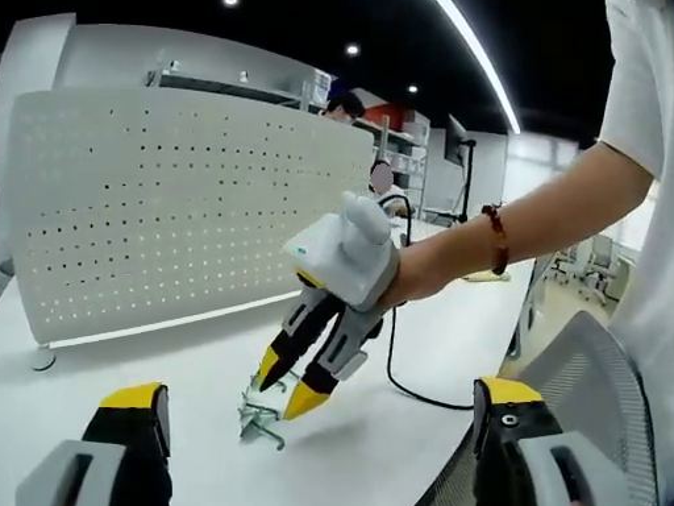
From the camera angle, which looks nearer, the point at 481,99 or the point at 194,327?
the point at 194,327

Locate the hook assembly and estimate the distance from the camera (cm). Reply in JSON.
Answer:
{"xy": [262, 422], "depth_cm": 25.1}

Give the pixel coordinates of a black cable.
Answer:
(415, 394)

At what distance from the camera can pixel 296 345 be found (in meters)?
0.256

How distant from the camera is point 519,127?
399.8 centimetres

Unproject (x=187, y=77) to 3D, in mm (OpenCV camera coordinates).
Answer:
(-1160, -1418, 1655)

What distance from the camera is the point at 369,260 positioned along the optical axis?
0.194m

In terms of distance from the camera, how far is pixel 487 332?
0.493 meters

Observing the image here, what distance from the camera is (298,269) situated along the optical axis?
206mm

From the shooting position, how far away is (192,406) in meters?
0.247

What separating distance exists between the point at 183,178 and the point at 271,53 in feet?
10.892

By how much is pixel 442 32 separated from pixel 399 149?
258.0 centimetres

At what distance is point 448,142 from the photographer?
6.022 feet

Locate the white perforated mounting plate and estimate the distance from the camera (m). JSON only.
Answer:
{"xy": [177, 216], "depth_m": 0.359}

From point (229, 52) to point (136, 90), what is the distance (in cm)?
299.5

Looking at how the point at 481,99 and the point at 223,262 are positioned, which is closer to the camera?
the point at 223,262

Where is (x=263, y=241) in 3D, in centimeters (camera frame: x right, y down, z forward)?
(-13.1, -2.0, 48.8)

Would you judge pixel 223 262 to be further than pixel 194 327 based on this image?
Yes

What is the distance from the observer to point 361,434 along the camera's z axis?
0.830 feet

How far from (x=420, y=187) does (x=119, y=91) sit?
16.566ft
